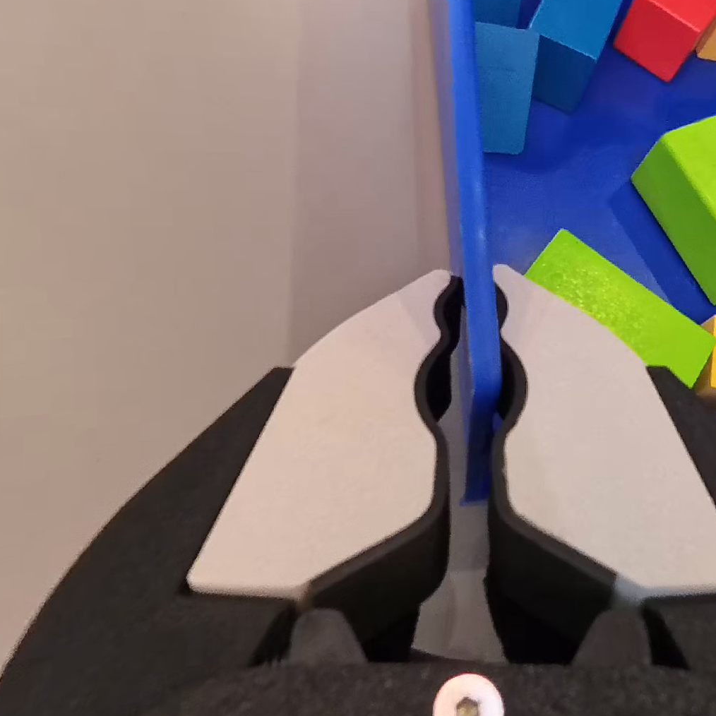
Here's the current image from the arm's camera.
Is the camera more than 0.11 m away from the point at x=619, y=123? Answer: Yes
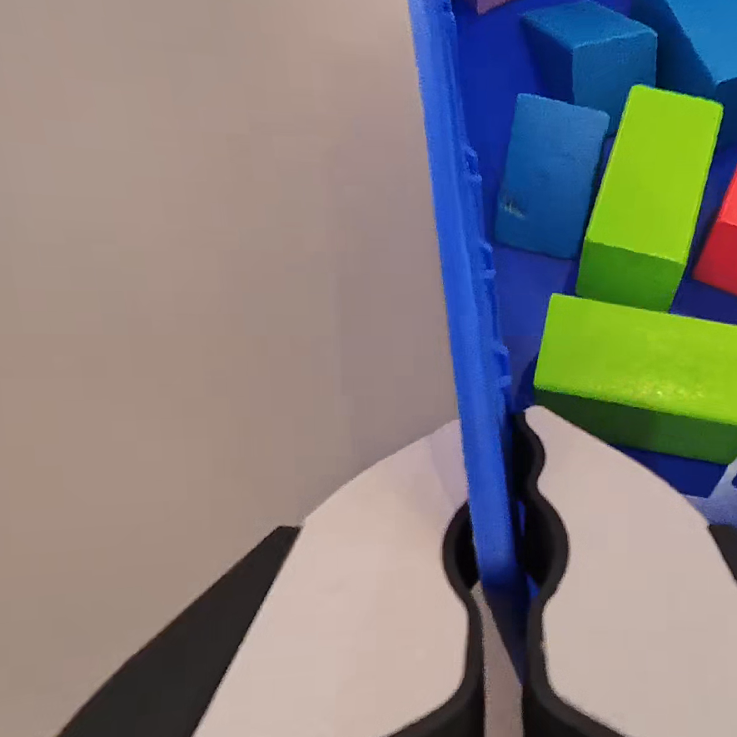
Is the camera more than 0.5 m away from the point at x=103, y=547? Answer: No
